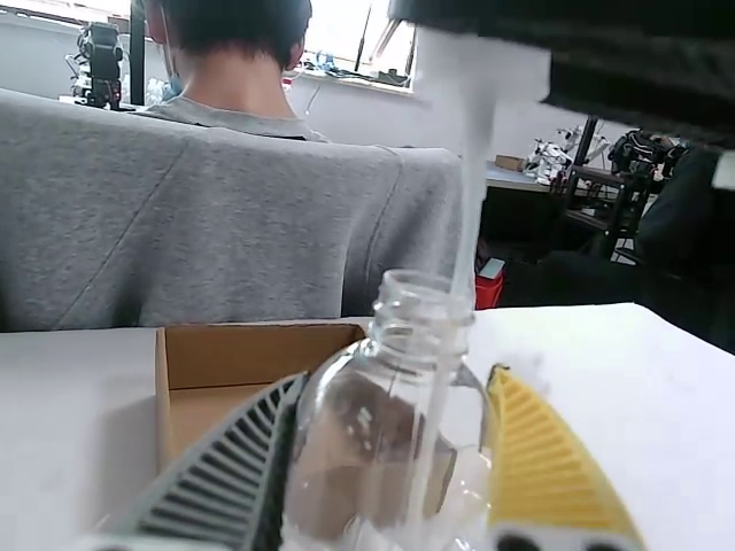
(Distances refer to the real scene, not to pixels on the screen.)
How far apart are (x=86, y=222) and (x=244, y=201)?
0.127 meters

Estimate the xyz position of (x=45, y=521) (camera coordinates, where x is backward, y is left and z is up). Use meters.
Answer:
(-0.291, 0.183, -0.139)

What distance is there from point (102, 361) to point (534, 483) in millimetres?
428

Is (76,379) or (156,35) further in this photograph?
(156,35)

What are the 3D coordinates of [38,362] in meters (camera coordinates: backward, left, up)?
(-0.420, 0.267, -0.070)

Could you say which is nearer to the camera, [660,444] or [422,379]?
[422,379]

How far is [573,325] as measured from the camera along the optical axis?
606mm

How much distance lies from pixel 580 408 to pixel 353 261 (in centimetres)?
25.7

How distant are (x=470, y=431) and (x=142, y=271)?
1.372 feet

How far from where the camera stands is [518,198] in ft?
7.253

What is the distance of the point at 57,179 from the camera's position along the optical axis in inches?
15.82

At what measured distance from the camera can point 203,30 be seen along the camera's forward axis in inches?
23.20

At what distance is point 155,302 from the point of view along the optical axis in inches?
18.74

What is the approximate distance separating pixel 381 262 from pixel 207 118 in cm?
24.1

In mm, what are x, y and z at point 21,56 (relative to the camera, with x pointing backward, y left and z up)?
(-1951, 1315, 824)

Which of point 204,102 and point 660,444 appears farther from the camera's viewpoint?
point 204,102

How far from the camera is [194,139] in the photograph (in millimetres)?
429

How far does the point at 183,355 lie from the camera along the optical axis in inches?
15.72

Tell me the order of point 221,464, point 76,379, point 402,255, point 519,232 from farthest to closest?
point 519,232 → point 402,255 → point 76,379 → point 221,464

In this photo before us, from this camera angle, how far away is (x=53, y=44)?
78.09 inches

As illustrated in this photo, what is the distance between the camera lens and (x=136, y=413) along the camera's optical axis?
15.01 inches

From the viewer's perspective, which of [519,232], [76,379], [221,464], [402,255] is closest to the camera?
[221,464]

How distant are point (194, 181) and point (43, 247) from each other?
0.424 feet
